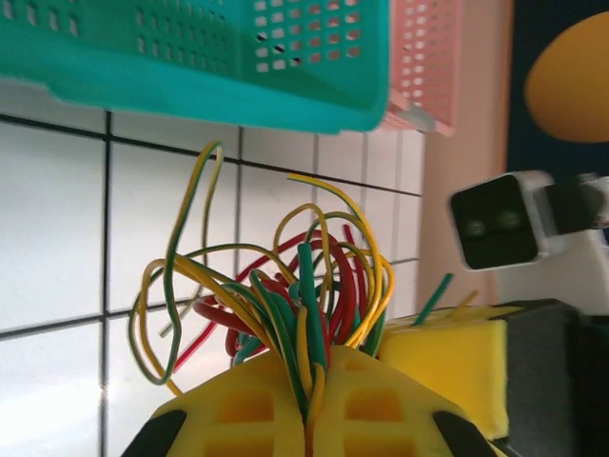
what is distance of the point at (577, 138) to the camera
531mm

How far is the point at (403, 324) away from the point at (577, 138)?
556mm

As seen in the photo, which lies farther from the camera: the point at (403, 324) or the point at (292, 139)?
the point at (292, 139)

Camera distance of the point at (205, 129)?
259mm

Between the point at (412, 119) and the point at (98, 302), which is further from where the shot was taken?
the point at (412, 119)

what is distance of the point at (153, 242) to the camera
232mm

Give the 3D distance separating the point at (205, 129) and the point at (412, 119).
200mm

